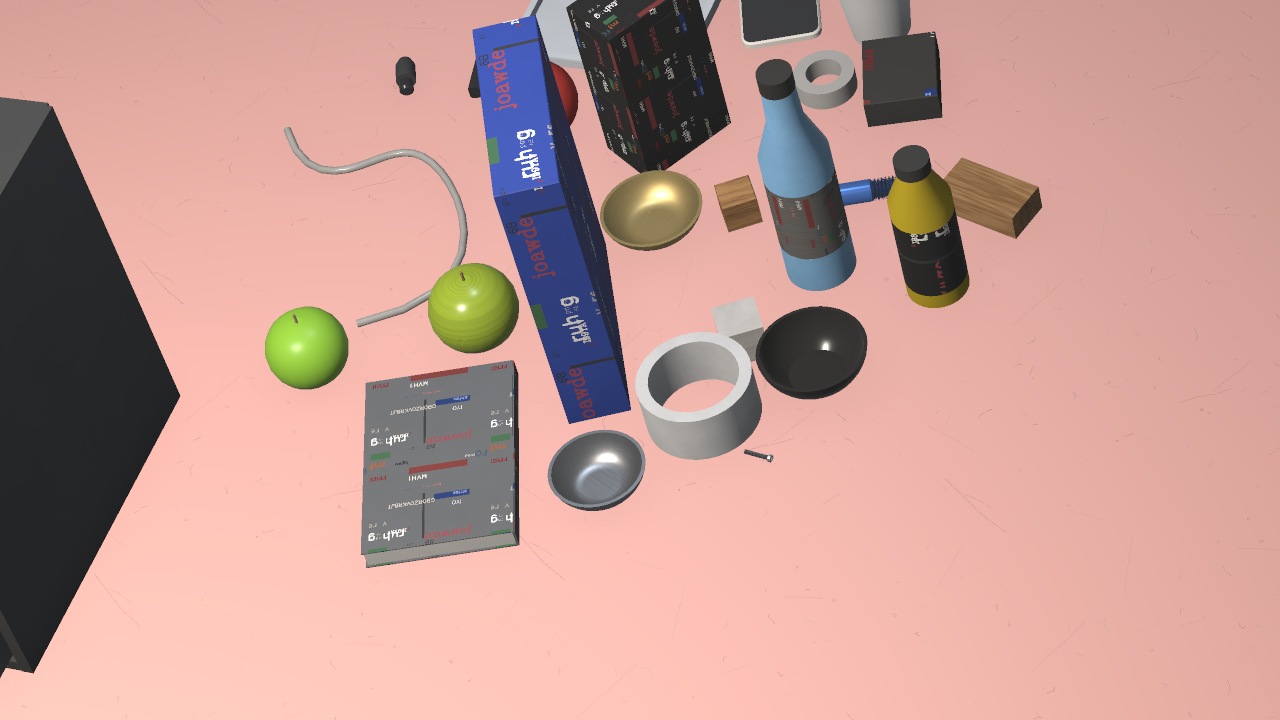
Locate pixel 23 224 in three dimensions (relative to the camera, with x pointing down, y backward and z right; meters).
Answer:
(-0.107, -3.105, -0.486)

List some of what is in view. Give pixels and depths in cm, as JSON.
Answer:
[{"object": "bottle", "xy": [802, 186], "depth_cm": 322.0}]

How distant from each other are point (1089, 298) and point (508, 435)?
1.616ft

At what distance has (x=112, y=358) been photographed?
3.27 meters

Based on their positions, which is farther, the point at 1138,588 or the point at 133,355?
the point at 133,355

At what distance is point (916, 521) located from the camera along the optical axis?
3.13 meters

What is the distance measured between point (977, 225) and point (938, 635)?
0.43 metres

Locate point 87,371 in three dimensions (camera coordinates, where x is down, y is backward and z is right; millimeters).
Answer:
(9, -3229, -453)

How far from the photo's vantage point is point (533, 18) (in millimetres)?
3195

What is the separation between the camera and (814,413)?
322.5 cm

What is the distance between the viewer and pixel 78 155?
3612mm

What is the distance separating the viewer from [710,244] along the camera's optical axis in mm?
3375

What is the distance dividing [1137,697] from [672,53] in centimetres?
73.9

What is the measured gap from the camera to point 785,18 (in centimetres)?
352.9

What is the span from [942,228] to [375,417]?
1.642 ft

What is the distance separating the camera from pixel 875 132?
3.42m

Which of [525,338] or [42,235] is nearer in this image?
[42,235]
